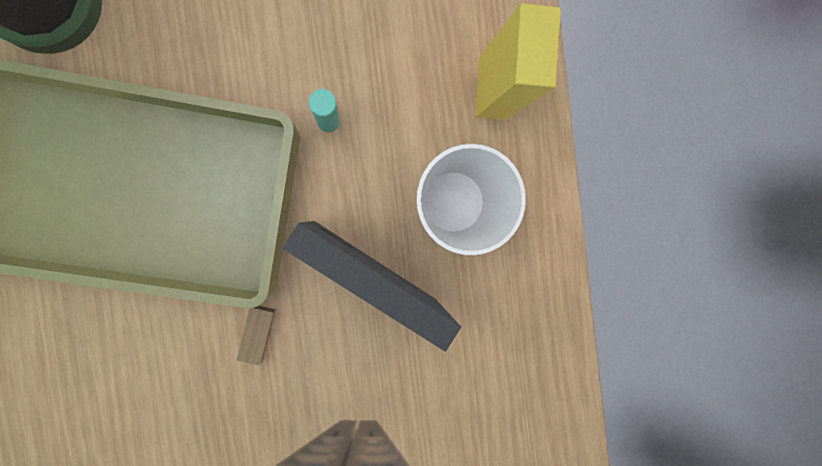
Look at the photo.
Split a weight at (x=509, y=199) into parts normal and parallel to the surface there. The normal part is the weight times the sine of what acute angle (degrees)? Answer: 10
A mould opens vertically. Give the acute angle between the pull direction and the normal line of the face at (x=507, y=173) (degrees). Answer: 80
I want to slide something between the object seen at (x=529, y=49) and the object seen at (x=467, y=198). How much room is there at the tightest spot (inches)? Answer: 1.5
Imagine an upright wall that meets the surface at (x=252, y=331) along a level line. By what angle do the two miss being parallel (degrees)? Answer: 90
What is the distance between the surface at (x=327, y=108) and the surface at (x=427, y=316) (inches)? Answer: 6.5
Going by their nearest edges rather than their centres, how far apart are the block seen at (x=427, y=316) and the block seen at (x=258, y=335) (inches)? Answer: 2.5
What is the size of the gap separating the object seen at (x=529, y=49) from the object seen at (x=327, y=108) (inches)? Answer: 4.7
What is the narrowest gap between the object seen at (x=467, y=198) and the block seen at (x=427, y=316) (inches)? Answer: 1.6
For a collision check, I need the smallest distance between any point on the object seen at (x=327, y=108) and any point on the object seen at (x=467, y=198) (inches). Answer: 3.1
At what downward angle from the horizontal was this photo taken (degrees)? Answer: 84
